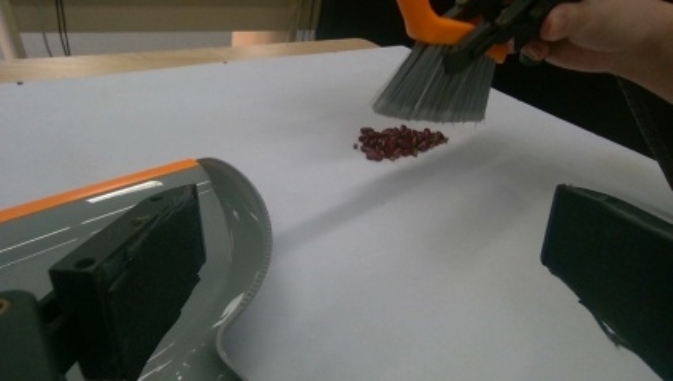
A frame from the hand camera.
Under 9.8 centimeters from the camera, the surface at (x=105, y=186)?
no
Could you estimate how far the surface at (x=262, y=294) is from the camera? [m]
0.189 meters
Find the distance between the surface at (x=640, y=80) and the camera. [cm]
29.8 centimeters
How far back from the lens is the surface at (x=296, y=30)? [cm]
176.3 centimeters
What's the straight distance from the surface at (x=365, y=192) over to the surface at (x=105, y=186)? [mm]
183 millimeters
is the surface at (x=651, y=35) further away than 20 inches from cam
no
